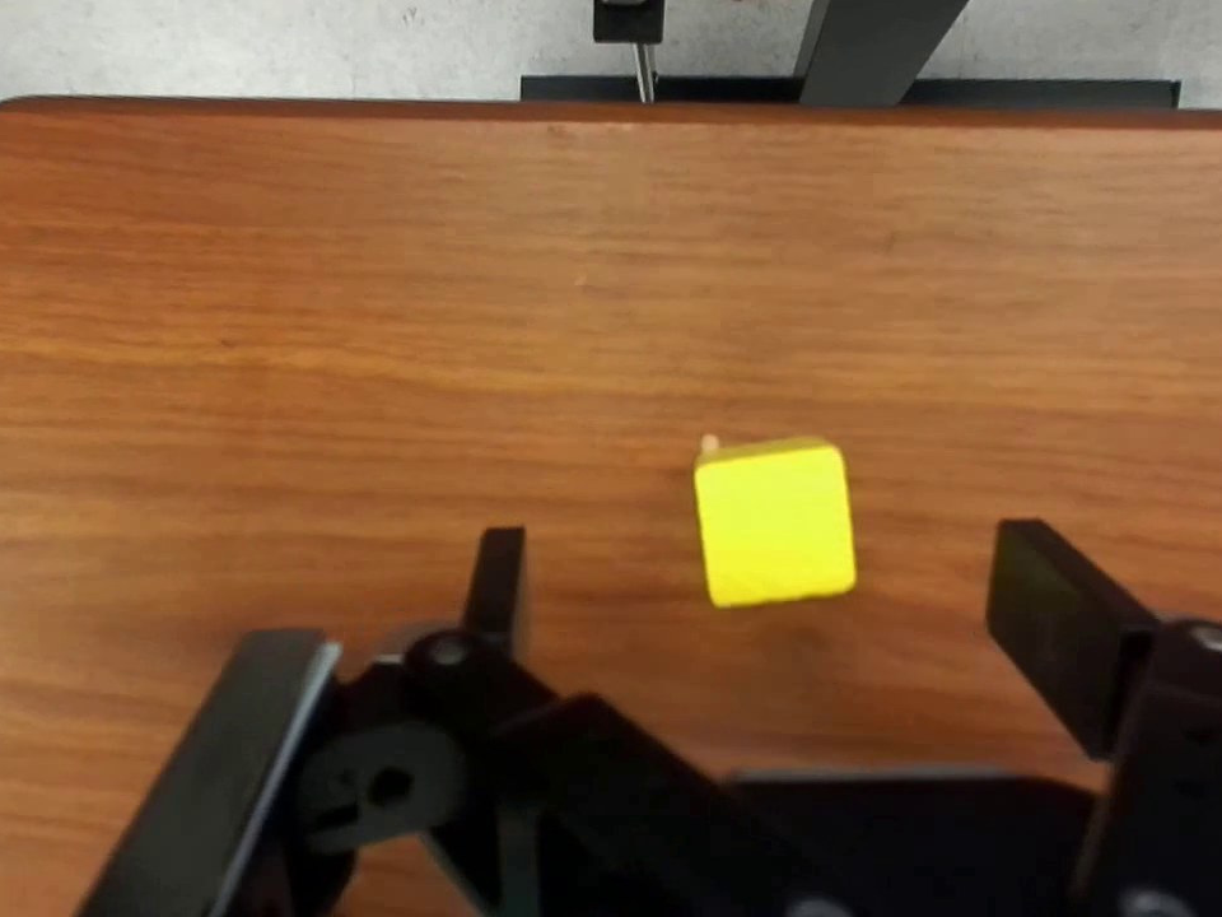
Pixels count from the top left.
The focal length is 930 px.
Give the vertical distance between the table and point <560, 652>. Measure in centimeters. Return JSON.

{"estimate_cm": 0.0}

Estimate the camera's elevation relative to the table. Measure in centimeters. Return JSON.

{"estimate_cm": 21.7}

